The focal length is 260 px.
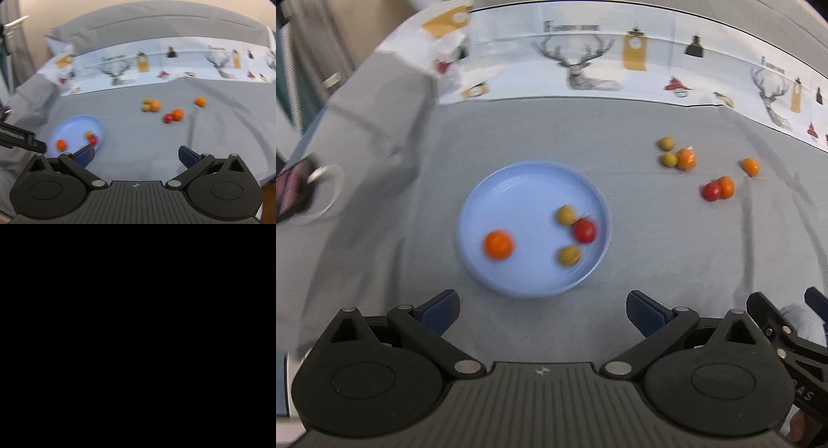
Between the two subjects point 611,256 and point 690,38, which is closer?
point 611,256

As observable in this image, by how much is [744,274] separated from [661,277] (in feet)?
0.495

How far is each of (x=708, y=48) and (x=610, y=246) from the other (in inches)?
23.67

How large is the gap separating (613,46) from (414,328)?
26.15 inches

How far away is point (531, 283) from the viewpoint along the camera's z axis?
0.309m

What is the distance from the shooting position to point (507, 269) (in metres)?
0.316

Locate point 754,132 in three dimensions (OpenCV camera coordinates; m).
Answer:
(0.502, -0.236, 0.428)

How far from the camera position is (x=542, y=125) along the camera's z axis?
443 mm

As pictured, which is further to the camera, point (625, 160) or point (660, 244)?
point (625, 160)

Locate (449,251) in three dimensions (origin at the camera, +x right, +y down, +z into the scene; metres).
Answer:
(-0.130, 0.029, 0.332)

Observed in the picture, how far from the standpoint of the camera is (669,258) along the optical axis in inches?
12.71

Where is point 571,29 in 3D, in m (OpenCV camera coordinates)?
(0.060, -0.468, 0.459)

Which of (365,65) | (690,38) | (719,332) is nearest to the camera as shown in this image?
(719,332)

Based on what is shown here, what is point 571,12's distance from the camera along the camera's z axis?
42.2cm

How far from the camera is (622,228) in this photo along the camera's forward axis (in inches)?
13.64

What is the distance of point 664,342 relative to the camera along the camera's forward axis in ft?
0.228

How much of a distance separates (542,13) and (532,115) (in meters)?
0.273

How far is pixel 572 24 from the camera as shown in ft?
1.466

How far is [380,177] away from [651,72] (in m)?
0.629

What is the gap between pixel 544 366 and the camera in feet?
0.199

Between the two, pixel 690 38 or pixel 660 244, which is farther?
pixel 690 38

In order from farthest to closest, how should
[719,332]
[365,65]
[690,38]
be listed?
[690,38], [365,65], [719,332]

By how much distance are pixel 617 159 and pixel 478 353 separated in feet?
1.166
